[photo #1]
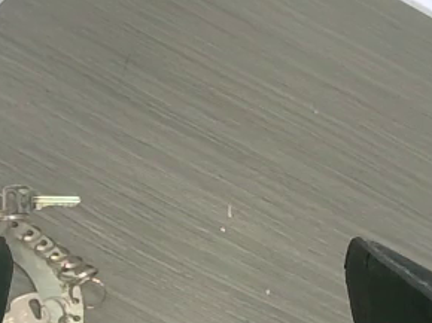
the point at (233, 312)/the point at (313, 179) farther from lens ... point at (313, 179)
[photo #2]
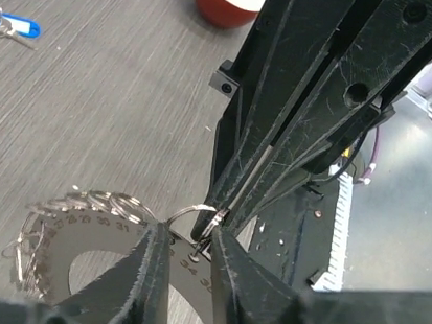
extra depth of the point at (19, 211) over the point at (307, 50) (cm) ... 19
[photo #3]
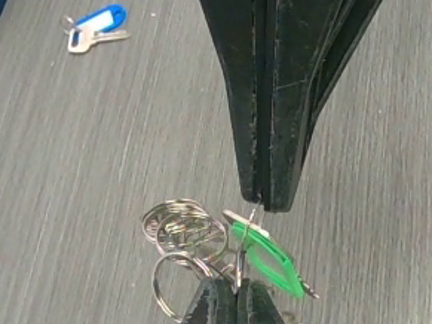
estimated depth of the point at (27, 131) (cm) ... 46
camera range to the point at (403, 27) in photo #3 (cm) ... 39
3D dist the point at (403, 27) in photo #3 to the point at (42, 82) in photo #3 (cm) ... 28
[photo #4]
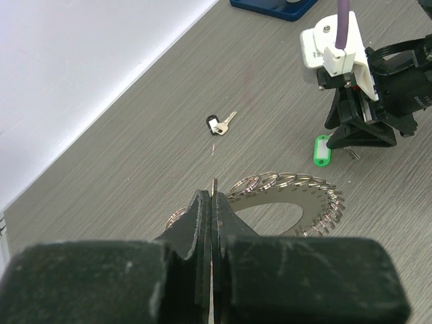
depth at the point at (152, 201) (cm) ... 45
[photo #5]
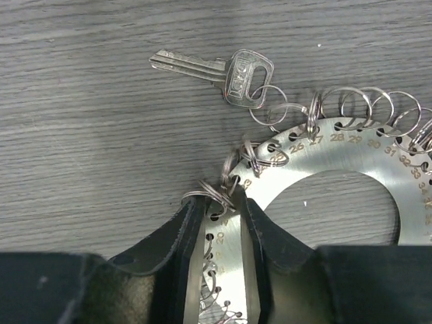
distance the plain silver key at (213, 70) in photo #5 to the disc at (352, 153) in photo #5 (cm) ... 8
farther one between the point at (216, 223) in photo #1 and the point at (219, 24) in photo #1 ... point at (219, 24) in photo #1
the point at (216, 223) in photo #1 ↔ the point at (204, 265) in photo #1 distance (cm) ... 4
